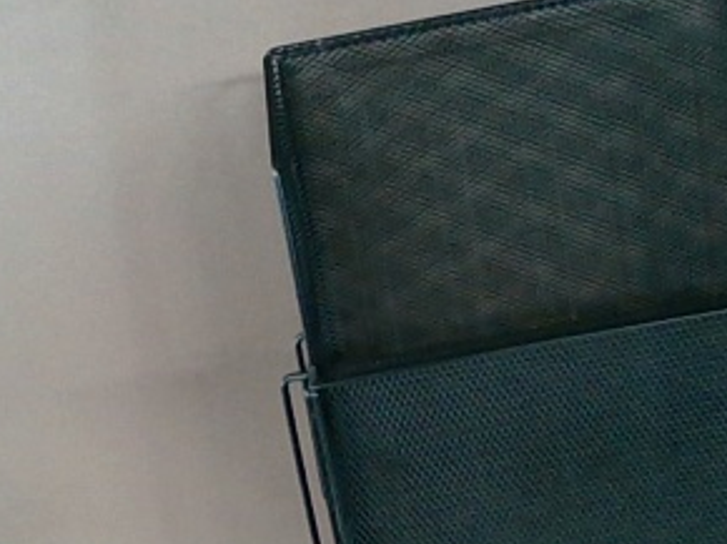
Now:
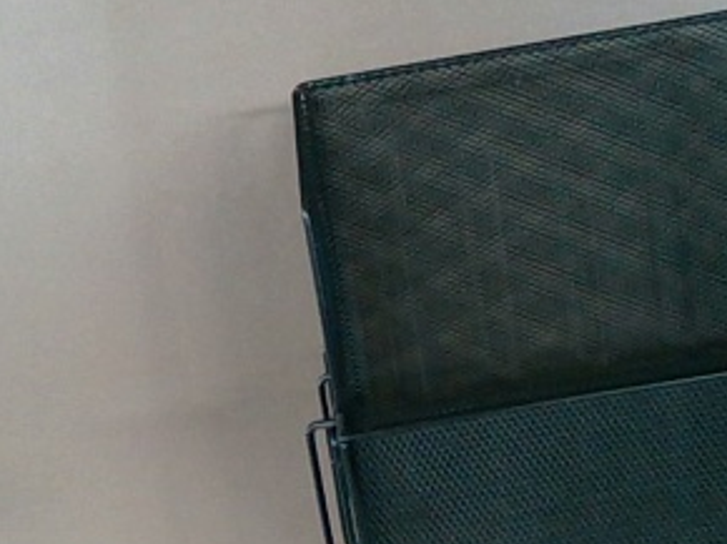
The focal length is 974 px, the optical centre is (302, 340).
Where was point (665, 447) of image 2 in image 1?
[637, 403]
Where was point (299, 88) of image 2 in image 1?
[270, 54]
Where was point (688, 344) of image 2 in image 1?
[657, 302]
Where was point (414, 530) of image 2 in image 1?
[394, 489]
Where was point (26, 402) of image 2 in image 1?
[13, 369]
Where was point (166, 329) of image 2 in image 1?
[148, 296]
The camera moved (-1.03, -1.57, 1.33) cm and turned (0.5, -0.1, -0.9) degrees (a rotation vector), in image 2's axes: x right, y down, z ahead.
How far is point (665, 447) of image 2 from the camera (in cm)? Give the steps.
In image 1: (637, 403)
Lens distortion: small
Corrected for the turn = (637, 403) rotated by (-0.5, 0.1, 0.9) degrees = (638, 417)
Parallax in y = 417 - 447 = -30 px
Pixels from centre = 417 - 340 = 77 px
Depth = (focal length * move down - pixels from centre * move ahead) / parallax = (974 * (-1.57) - 77 * 1.33) / (-30) = (-1529.18 - 102.41) / (-30) = -1631.59 / (-30) = 54.4 cm
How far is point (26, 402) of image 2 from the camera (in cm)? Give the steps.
In image 1: (13, 369)
Lens distortion: small
Corrected for the turn = (13, 369) rotated by (-0.5, 0.1, 0.9) degrees = (14, 373)
Parallax in y = 373 - 402 = -29 px
Pixels from centre = 373 - 340 = 33 px
Depth = (focal length * move down - pixels from centre * move ahead) / parallax = (974 * (-1.57) - 33 * 1.33) / (-29) = (-1529.18 - 43.89) / (-29) = -1573.07 / (-29) = 54.2 cm
